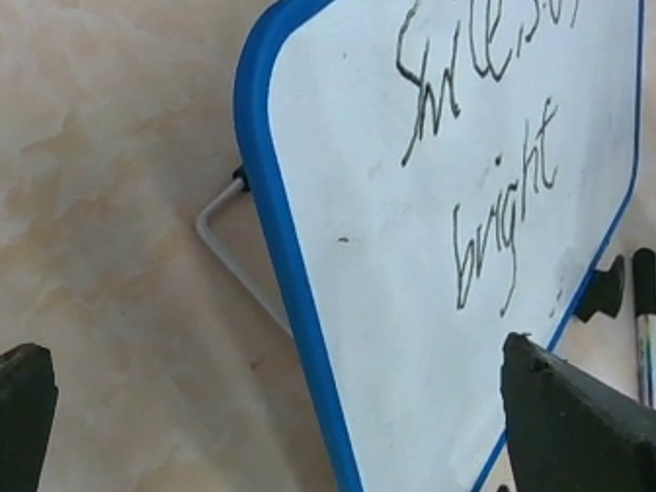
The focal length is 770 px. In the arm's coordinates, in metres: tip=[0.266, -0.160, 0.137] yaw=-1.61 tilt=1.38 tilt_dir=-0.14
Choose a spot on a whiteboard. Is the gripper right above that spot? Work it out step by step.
Whiteboard: at (438, 96)
Spot straight below the gripper: (92, 475)
Error right in the image ≈ 0.050 m
Error up in the image ≈ 0.084 m
Image right, in the arm's axes = (cos(yaw), sin(yaw)) = (cos(-1.61), sin(-1.61)) = (-0.039, -0.999)
Image up, in the arm's axes = (-sin(yaw), cos(yaw)) = (0.999, -0.039)
Move = error right × image right + error up × image up = 0.050 × (-0.039, -0.999) + 0.084 × (0.999, -0.039) = (0.082, -0.053) m
New position = tip + move = (0.266, -0.160) + (0.082, -0.053) = (0.348, -0.213) m
Distance to move = √(0.082² + (-0.053)²) = 0.098 m
Lined up (within 0.02 m)? 0.098 ≥ 0.02, so no
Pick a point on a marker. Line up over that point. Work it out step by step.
Marker: at (645, 260)
Spot straight below the gripper: (92, 475)
Error right in the image ≈ 0.305 m
Error up in the image ≈ 0.153 m
Image right, in the arm's axes = (cos(yaw), sin(yaw)) = (cos(-1.61), sin(-1.61)) = (-0.039, -0.999)
Image up, in the arm's axes = (-sin(yaw), cos(yaw)) = (0.999, -0.039)
Move = error right × image right + error up × image up = 0.305 × (-0.039, -0.999) + 0.153 × (0.999, -0.039) = (0.141, -0.311) m
New position = tip + move = (0.266, -0.160) + (0.141, -0.311) = (0.407, -0.471) m
Distance to move = √(0.141² + (-0.311)²) = 0.341 m
Lined up before the move (within 0.02 m)? 0.341 ≥ 0.02, so no
